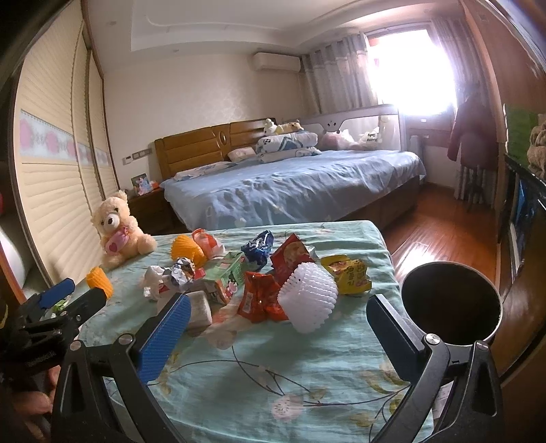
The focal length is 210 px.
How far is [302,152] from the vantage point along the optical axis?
5.518 ft

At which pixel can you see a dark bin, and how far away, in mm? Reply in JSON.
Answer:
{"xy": [450, 303], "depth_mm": 275}

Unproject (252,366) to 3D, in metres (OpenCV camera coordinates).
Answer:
(-0.025, 0.137, 0.189)

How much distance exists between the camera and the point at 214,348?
0.215 meters

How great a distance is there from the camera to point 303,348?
20.2cm

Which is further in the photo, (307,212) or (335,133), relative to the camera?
(335,133)

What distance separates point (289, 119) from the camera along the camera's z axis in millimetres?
2217

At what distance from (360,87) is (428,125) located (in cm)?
82.9

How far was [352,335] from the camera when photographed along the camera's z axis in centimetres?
20.4

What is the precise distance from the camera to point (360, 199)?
0.906 metres

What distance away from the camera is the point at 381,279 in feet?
0.895

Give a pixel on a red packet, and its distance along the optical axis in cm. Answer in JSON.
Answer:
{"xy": [259, 296], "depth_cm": 26.0}

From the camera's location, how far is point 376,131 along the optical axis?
5.165ft

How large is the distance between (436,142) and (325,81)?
57.71 inches

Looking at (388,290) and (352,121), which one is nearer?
(388,290)

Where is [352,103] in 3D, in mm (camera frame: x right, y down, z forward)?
(841, -1466, 1903)

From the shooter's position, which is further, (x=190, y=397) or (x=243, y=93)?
(x=243, y=93)

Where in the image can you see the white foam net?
(307, 296)

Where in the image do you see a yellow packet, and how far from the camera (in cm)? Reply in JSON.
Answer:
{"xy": [348, 276], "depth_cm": 25.3}

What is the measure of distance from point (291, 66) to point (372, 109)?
4.611 feet

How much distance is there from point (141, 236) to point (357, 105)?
2.354m
